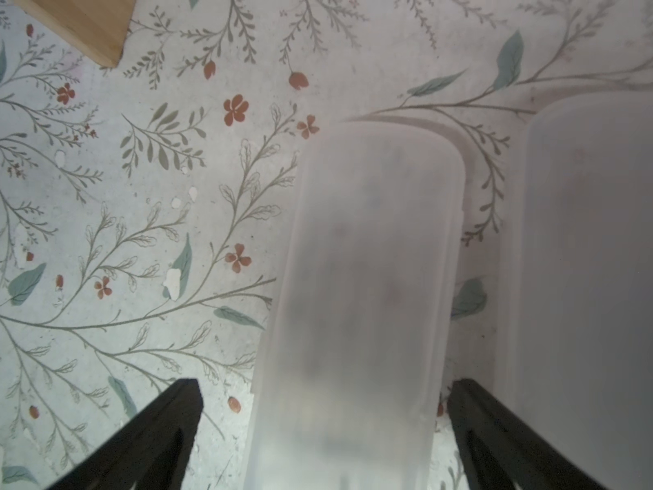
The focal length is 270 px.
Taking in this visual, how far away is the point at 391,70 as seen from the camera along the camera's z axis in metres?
0.141

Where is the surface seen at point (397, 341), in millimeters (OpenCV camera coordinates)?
(33, 42, 129)

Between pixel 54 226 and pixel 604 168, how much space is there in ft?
0.986

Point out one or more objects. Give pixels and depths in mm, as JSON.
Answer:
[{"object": "frosted white plastic pencil case", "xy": [365, 276], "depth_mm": 134}]

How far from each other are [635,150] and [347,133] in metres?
0.126

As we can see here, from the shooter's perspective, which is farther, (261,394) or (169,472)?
(261,394)

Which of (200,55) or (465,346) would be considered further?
(200,55)

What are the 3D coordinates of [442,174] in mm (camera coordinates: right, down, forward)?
(56, -32, 132)

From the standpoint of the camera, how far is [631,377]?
11.1cm

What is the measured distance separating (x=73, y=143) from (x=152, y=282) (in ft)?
0.354

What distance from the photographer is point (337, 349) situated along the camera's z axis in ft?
0.438

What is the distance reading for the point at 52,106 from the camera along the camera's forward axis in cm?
18.4

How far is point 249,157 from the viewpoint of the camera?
15.2 centimetres

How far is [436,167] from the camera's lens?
13.3 cm

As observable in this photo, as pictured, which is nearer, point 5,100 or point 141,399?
point 141,399

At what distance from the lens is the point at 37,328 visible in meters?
0.168

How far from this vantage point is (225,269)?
14.9 cm

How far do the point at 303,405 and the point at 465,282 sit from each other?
0.094m
